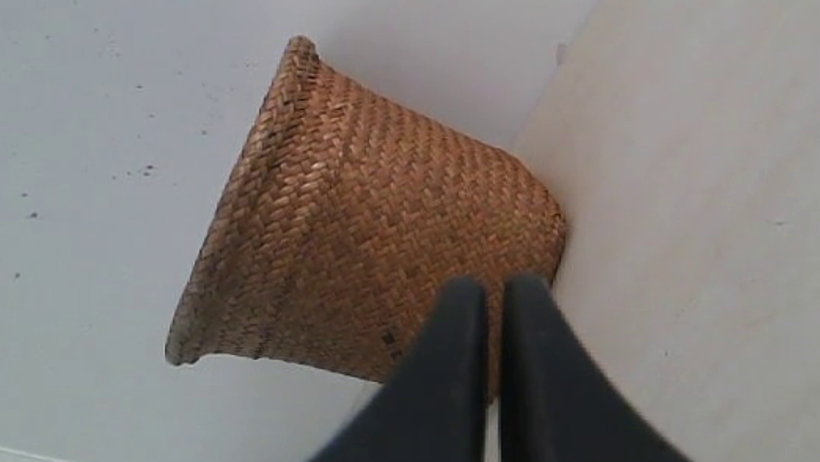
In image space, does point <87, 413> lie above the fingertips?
no
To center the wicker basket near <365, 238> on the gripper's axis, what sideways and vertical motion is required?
left: 8.2 cm and down: 18.0 cm
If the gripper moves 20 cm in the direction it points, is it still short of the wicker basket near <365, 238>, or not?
yes
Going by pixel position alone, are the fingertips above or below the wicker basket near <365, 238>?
below
